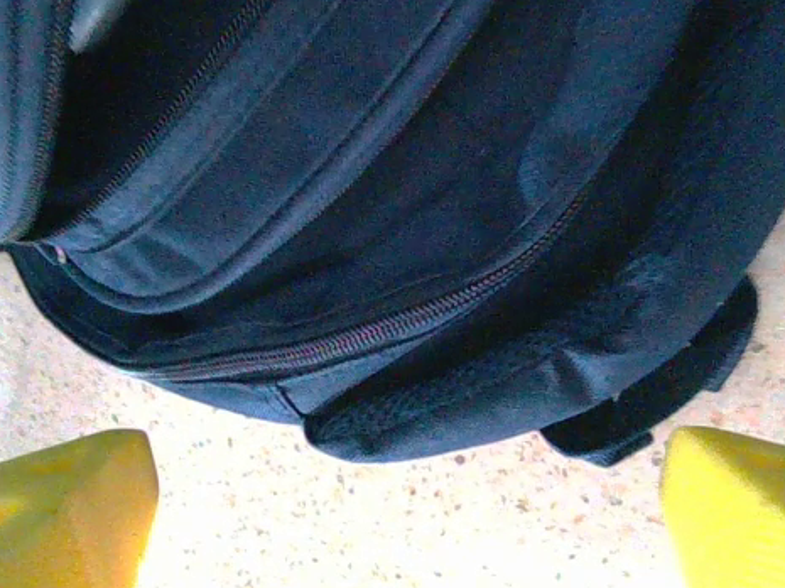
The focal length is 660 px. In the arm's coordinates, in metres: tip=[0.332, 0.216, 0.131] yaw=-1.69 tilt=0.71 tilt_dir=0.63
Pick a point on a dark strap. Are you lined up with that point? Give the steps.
Dark strap: pixel (606, 431)
Spot straight below the gripper: (544, 383)
Offset right in the picture ≈ 0.005 m
Offset up in the picture ≈ -0.019 m
Picture right, in the arm's axes = (cos(yaw), sin(yaw)) = (cos(-1.69), sin(-1.69)) = (-0.119, -0.993)
Picture up, in the arm's axes = (-sin(yaw), cos(yaw)) = (0.993, -0.119)
Move = offset right × picture right + offset up × picture up = 0.005 × (-0.119, -0.993) + (-0.019) × (0.993, -0.119) = (-0.019, -0.003) m
New position = tip + move = (0.332, 0.216) + (-0.019, -0.003) = (0.313, 0.213) m
Length of the move = √((-0.019)² + (-0.003)²) = 0.019 m
Lined up (within 0.02 m)? 0.019 < 0.02, so yes
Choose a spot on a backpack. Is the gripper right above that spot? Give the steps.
Backpack: pixel (419, 168)
Spot straight below the gripper: (544, 383)
Offset right in the picture ≈ -0.022 m
Offset up in the picture ≈ 0.047 m
Picture right, in the arm's axes = (cos(yaw), sin(yaw)) = (cos(-1.69), sin(-1.69)) = (-0.119, -0.993)
Picture up, in the arm's axes = (-sin(yaw), cos(yaw)) = (0.993, -0.119)
Move = offset right × picture right + offset up × picture up = -0.022 × (-0.119, -0.993) + 0.047 × (0.993, -0.119) = (0.049, 0.016) m
New position = tip + move = (0.332, 0.216) + (0.049, 0.016) = (0.381, 0.232) m
Length of the move = √(0.049² + 0.016²) = 0.052 m
Lined up (within 0.02 m)? 0.052 ≥ 0.02, so no
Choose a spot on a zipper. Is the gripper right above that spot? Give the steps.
Zipper: pixel (156, 134)
Spot straight below the gripper: (544, 383)
Offset right in the picture ≈ -0.077 m
Offset up in the picture ≈ 0.056 m
Picture right, in the arm's axes = (cos(yaw), sin(yaw)) = (cos(-1.69), sin(-1.69)) = (-0.119, -0.993)
Picture up, in the arm's axes = (-sin(yaw), cos(yaw)) = (0.993, -0.119)
Move = offset right × picture right + offset up × picture up = -0.077 × (-0.119, -0.993) + 0.056 × (0.993, -0.119) = (0.065, 0.070) m
New position = tip + move = (0.332, 0.216) + (0.065, 0.070) = (0.397, 0.286) m
Length of the move = √(0.065² + 0.070²) = 0.096 m
Lined up (within 0.02 m)? 0.096 ≥ 0.02, so no
